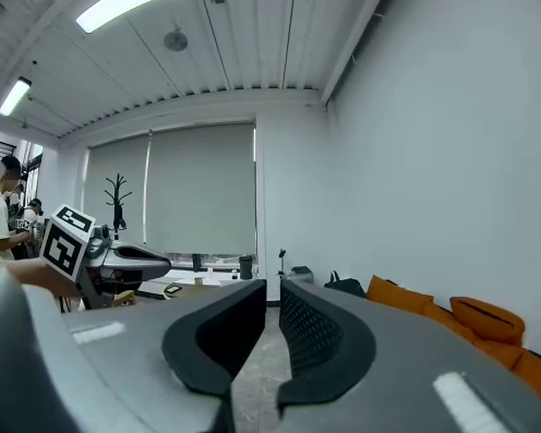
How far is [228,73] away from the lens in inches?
65.36

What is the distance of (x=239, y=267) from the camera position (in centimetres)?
233.8

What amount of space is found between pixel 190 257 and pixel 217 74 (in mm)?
2640

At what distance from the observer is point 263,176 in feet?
6.783

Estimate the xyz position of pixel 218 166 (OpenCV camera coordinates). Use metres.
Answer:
(-0.749, -0.714, 2.246)

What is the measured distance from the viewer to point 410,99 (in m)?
0.735

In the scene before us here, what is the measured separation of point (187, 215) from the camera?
7.387ft

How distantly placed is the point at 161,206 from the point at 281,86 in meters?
2.508

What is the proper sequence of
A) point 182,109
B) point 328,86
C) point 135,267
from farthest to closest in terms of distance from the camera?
point 182,109 > point 328,86 > point 135,267

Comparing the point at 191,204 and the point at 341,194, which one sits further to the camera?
the point at 191,204

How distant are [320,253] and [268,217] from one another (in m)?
0.808

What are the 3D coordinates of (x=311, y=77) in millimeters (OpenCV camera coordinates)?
(541, -1856, 1747)

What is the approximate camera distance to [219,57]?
4.528 feet

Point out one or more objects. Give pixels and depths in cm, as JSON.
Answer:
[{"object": "backpack", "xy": [343, 283], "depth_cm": 108.0}]

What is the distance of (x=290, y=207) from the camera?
6.761 feet

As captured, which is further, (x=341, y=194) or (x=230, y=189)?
(x=230, y=189)

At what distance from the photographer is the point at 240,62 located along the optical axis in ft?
4.888

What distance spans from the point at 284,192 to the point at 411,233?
57.67 inches
